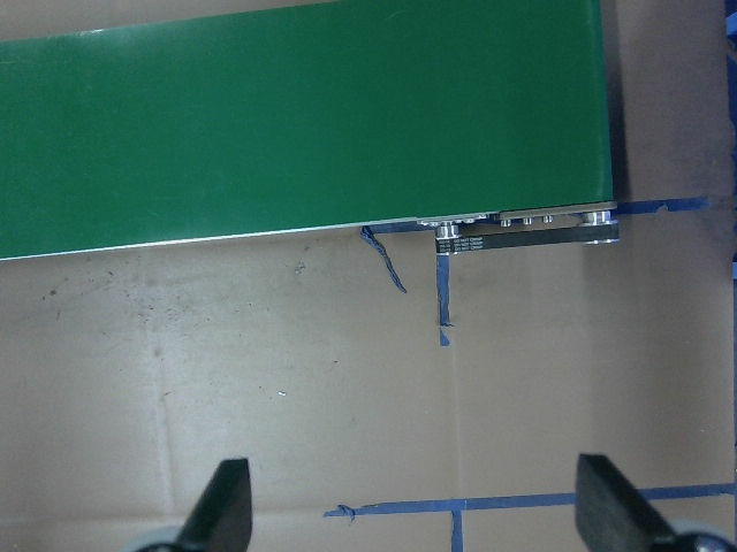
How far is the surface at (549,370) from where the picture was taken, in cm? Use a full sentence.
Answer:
The estimated depth of the surface at (549,370) from the camera is 44.3cm.
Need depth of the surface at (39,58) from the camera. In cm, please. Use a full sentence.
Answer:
The camera is separated from the surface at (39,58) by 37.1cm.
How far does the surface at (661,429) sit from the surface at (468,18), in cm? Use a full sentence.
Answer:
Measured point to point, the surface at (468,18) and the surface at (661,429) are 35.7cm apart.
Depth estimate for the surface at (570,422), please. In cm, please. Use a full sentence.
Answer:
The z-distance from the camera to the surface at (570,422) is 44.5cm.
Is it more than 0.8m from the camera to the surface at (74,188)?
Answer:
Nope.
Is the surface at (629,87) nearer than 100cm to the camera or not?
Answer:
Yep.
